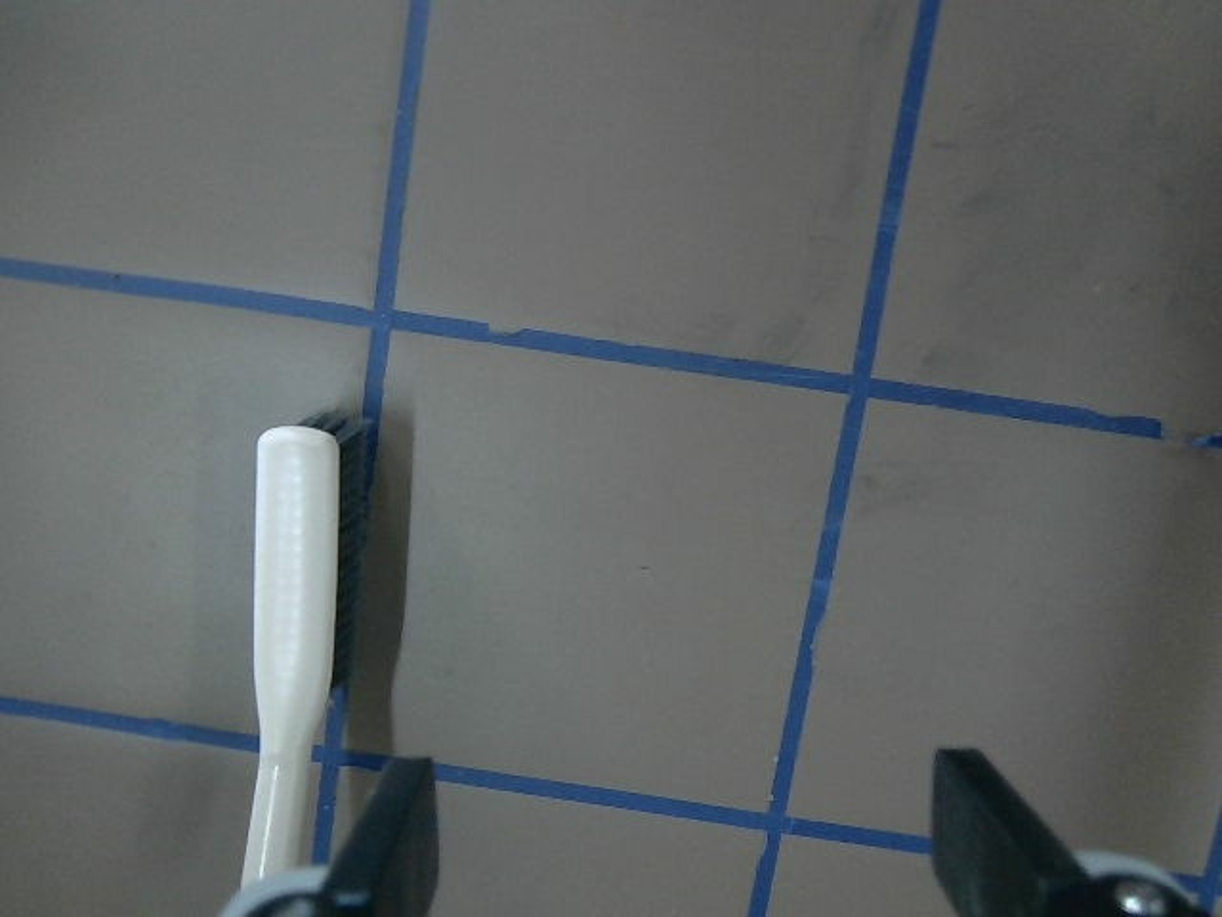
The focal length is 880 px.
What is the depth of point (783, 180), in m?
0.432
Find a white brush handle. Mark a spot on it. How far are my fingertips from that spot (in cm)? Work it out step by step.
Where the fingertips would meet: pixel (682, 784), depth ≈ 16.0 cm
White brush handle: pixel (298, 457), depth ≈ 40.1 cm
Ahead = object depth - fingertip depth = 40.1 - 16.0 = 24.1 cm
Right of the fingertips ≈ -15.8 cm
Down from the fingertips ≈ -5.8 cm
Straight-line distance = √(ahead² + right² + down²) = √(24.1² + (-15.8)² + (-5.8)²) = 29.4 cm
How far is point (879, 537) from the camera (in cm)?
45.5
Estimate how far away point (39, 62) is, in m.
0.432
